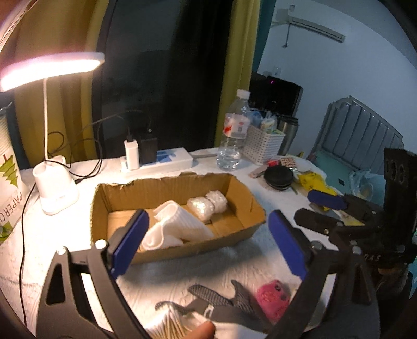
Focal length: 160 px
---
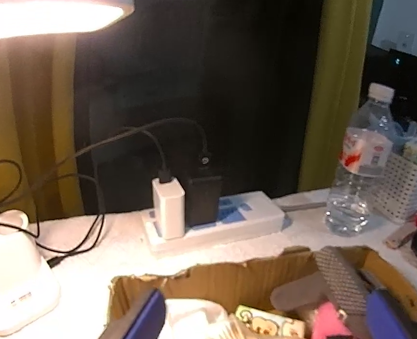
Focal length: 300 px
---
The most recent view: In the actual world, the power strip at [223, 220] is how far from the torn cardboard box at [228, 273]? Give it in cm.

13.3 centimetres

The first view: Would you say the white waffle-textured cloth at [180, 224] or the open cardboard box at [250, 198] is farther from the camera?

the open cardboard box

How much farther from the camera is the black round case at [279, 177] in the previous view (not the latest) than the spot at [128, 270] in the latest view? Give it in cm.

8.9 centimetres

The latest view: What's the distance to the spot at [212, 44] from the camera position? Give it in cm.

77.4 centimetres

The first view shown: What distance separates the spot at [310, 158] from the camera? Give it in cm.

177.2 centimetres

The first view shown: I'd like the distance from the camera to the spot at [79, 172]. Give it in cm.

31.2 centimetres

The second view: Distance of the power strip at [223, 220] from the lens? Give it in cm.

37.1 centimetres

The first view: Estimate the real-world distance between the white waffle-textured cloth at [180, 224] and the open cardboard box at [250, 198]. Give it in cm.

14.6 centimetres

